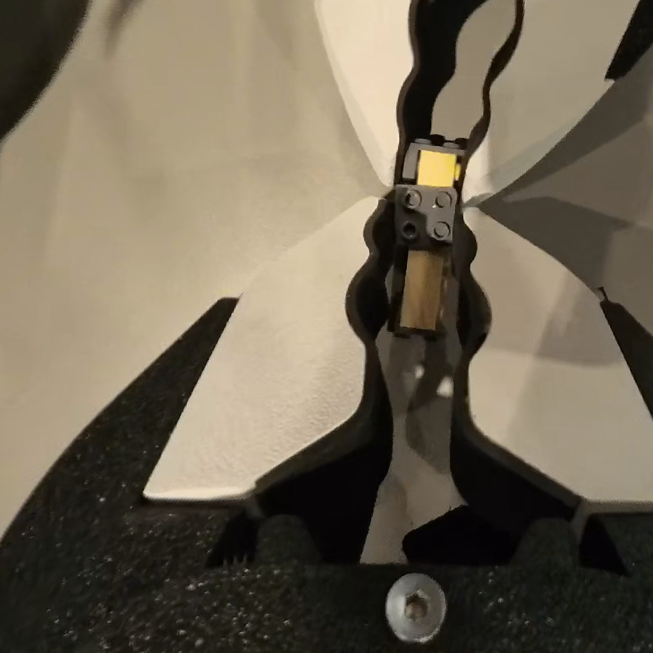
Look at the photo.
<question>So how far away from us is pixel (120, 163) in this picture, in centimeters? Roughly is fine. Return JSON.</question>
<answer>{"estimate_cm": 17}</answer>
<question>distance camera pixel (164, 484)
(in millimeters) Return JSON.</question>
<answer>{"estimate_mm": 72}</answer>
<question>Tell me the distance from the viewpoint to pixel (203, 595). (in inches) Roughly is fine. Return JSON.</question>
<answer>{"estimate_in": 2}</answer>
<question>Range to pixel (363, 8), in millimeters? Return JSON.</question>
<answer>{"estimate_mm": 106}</answer>
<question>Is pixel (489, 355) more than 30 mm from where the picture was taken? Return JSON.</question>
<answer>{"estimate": true}</answer>
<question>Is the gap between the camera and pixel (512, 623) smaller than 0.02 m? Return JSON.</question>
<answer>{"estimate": false}</answer>
